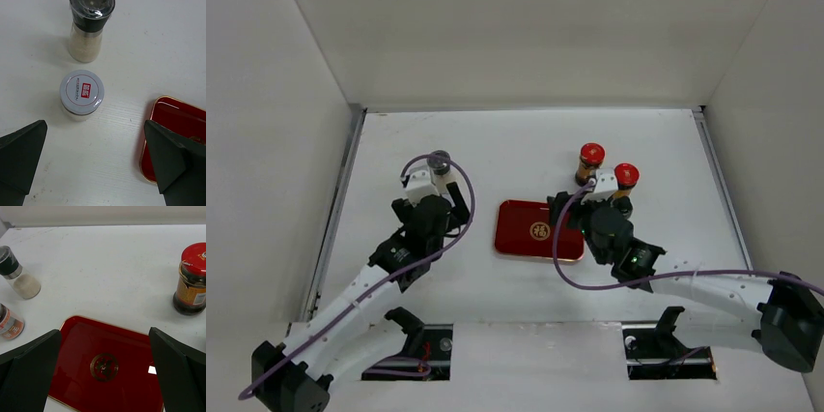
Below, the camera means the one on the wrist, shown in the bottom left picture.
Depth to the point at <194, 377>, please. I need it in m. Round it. Estimated at 0.07m.
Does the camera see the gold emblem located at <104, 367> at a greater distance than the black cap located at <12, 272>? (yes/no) No.
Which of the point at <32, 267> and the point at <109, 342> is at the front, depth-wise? the point at <109, 342>
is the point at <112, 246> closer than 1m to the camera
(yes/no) Yes.
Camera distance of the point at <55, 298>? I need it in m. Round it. The depth is 0.45m.
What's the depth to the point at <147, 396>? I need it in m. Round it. Depth: 0.28m.
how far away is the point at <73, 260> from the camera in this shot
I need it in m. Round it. 0.51m from the camera.
